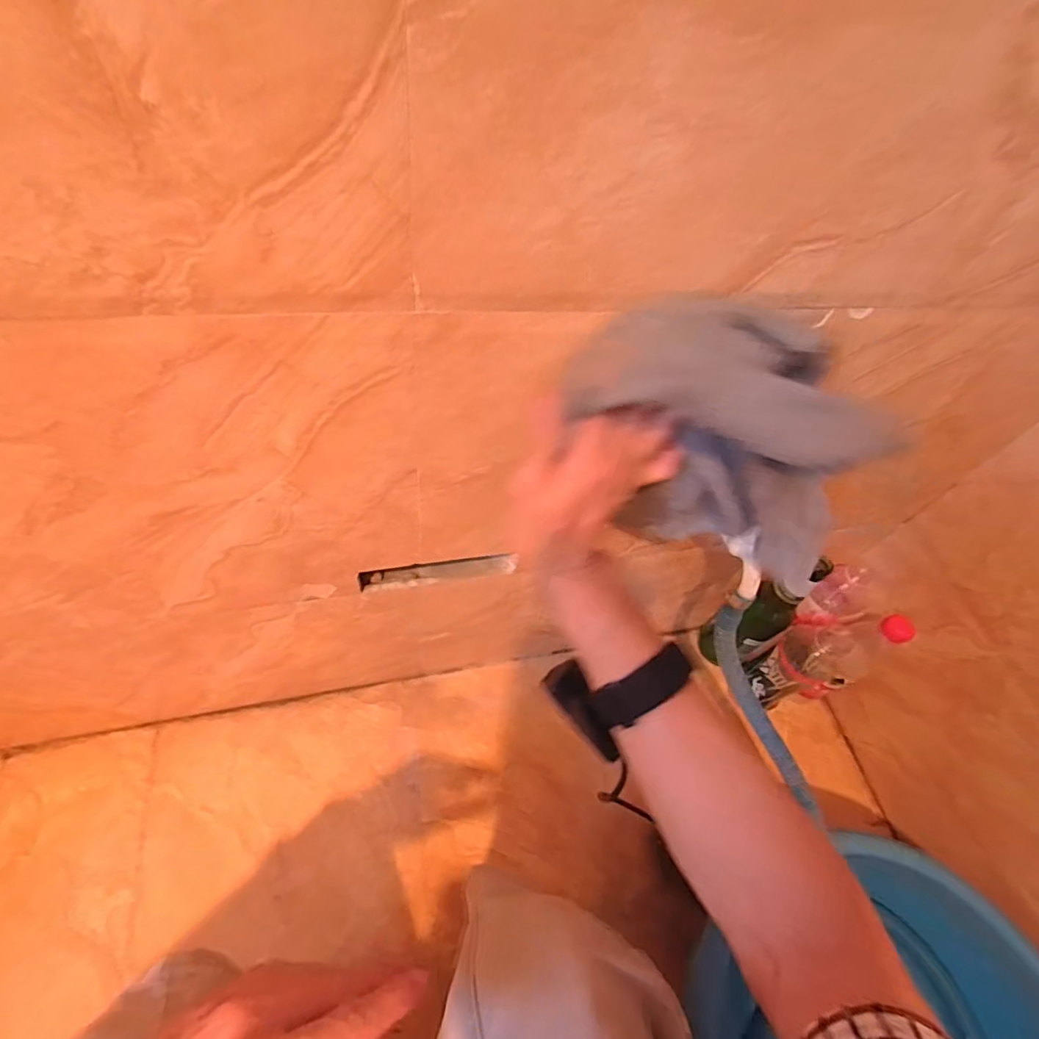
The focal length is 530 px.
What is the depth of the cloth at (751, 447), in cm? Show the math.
Edges: (569, 362), (830, 527)
Real size ~ 20.8 cm
Size in pixels = sqrt((830 - 569)**2 + (527 - 362)**2) = 309 px
Depth = focal length * real size / size in pixels = 530 * 20.8 / 309 = 35.7 cm
